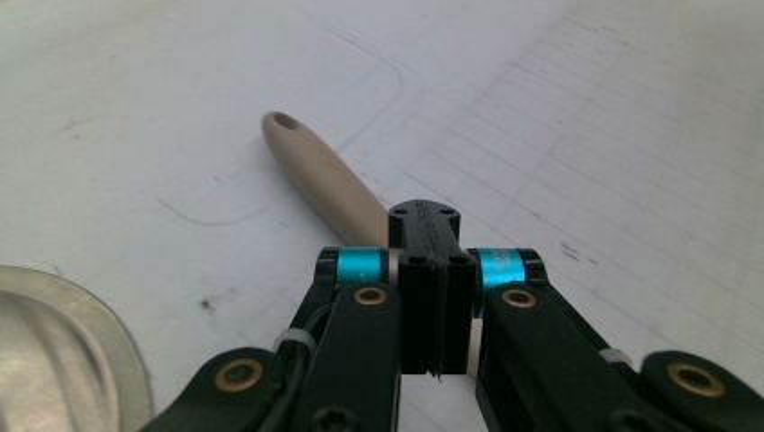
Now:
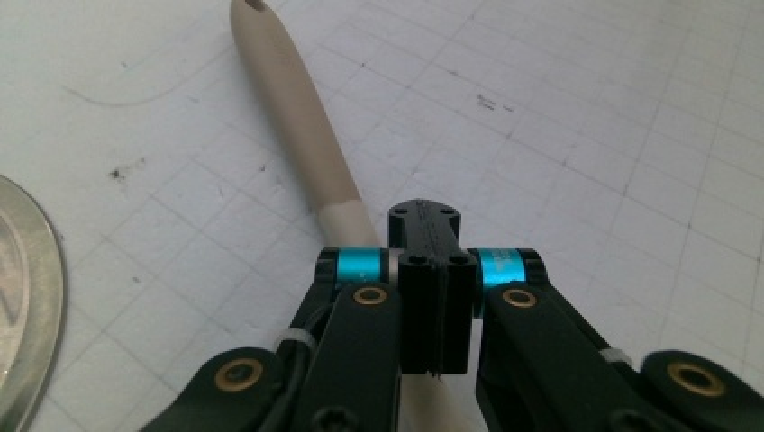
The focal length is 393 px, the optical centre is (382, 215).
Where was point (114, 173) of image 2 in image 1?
[204, 303]
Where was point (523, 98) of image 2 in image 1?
[605, 248]
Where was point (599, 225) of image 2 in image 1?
hidden
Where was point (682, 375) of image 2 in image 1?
on the gripper
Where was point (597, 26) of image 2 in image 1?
[670, 171]
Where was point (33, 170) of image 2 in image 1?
[125, 291]
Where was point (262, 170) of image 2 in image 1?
hidden
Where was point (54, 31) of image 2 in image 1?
[152, 137]
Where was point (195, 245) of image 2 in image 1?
hidden
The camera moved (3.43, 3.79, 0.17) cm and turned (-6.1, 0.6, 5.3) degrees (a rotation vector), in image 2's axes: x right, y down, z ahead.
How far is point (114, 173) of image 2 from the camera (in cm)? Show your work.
Same point in image 1: (204, 303)
Lens distortion: small
Without the rotation = (204, 303) rotated by (6.1, -0.6, -5.3) degrees = (210, 276)
Parallax in y = 276 - 173 = 103 px
Pixels from centre = 276 - 215 = 61 px
Depth = (focal length · move down - pixels from centre · move ahead) / parallax = (393 · 3.79 - 61 · 0.17) / 103 = (1489.47 - 10.37) / 103 = 1479.1 / 103 = 14.4 cm
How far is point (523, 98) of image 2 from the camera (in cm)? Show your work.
Same point in image 1: (605, 248)
Lens distortion: small
Without the rotation = (605, 248) rotated by (6.1, -0.6, -5.3) degrees = (600, 186)
Parallax in y = 186 - 98 = 88 px
Pixels from centre = 186 - 215 = -29 px
Depth = (focal length · move down - pixels from centre · move ahead) / parallax = (393 · 3.79 - (-29) · 0.17) / 88 = (1489.47 - (-4.93)) / 88 = 1494.4 / 88 = 17.0 cm
